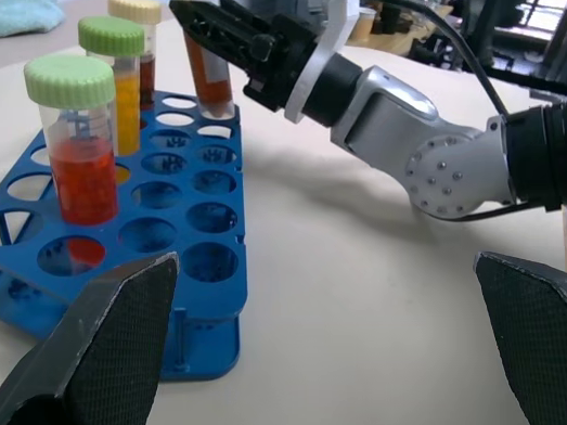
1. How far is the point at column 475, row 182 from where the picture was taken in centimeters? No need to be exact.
27
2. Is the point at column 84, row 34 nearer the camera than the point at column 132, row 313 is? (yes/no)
No.
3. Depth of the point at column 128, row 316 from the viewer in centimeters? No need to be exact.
7
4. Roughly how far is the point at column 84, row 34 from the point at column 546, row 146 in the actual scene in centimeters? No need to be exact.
27
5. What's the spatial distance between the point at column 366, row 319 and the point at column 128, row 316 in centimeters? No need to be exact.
19
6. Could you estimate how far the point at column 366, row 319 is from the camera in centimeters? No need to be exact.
24
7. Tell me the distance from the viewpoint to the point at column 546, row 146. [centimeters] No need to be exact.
25
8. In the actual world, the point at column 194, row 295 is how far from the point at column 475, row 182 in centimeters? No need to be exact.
19
